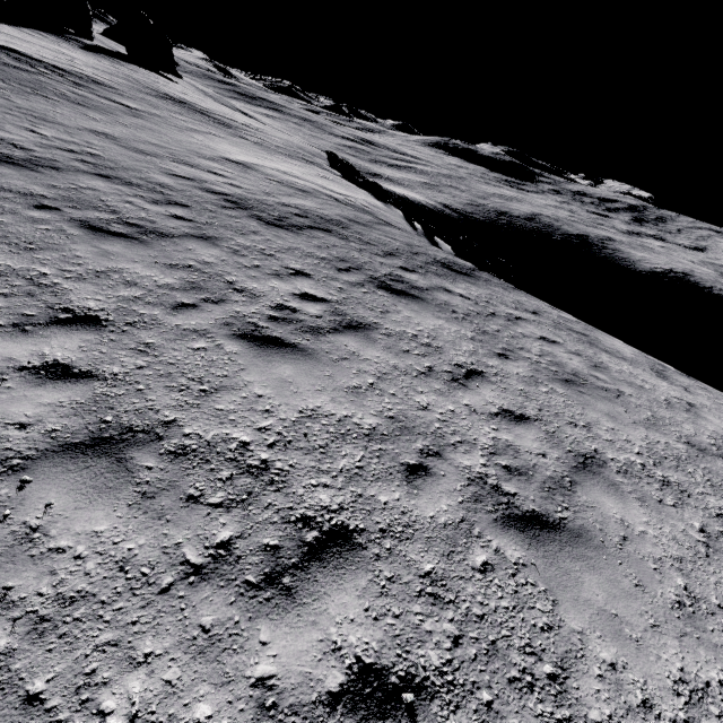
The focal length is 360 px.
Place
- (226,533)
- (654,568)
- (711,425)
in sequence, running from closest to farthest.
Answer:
(226,533) < (654,568) < (711,425)

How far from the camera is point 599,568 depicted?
371 cm

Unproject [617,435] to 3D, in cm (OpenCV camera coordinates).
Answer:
(426, 123, 602)

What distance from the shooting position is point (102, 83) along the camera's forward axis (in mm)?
21078

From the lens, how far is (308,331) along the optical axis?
5898 millimetres

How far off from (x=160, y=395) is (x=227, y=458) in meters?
1.11

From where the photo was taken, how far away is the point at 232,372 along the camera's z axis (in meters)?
4.55

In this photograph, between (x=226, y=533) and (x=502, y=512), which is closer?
(x=226, y=533)

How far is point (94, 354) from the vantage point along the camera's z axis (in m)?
4.14

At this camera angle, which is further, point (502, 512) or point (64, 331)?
point (64, 331)

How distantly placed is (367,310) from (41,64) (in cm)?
2517

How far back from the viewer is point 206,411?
3.92 meters

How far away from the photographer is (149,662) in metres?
2.20

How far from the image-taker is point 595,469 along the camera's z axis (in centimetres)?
509

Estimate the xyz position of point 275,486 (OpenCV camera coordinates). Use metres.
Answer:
(-0.82, 1.18, 3.42)

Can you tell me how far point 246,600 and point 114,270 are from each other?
17.7 ft

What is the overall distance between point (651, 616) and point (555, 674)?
1418mm

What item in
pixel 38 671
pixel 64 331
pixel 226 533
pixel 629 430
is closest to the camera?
pixel 38 671

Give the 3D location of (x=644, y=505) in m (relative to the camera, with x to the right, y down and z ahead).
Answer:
(3.71, 1.89, 4.74)

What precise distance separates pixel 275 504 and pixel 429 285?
7.62 m

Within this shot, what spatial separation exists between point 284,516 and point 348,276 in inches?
246

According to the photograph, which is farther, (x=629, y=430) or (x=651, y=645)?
(x=629, y=430)

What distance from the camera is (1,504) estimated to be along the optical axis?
266 centimetres
